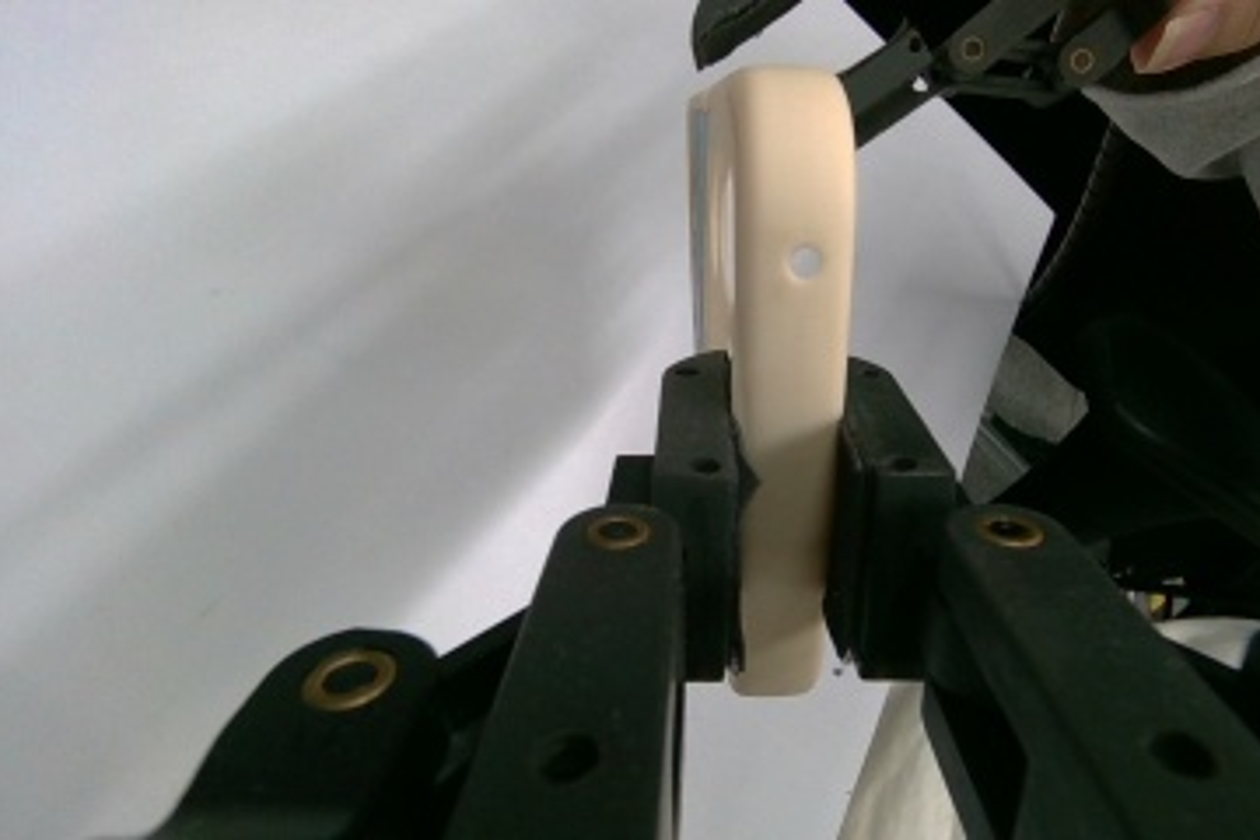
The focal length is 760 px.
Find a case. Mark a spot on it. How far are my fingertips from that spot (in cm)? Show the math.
Where the fingertips would meet: pixel (792, 464), depth ≈ 11.2 cm
Case: pixel (775, 351), depth ≈ 8.8 cm
Ahead = object depth - fingertip depth = 8.8 - 11.2 = -2.4 cm
Right of the fingertips ≈ -0.4 cm
Down from the fingertips ≈ -1.4 cm
Total distance = √(ahead² + right² + down²) = √((-2.4)² + (-0.4)² + (-1.4)²) = 2.8 cm
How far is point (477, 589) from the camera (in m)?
0.221
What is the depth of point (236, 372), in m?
0.208
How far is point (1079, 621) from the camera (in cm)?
6.3
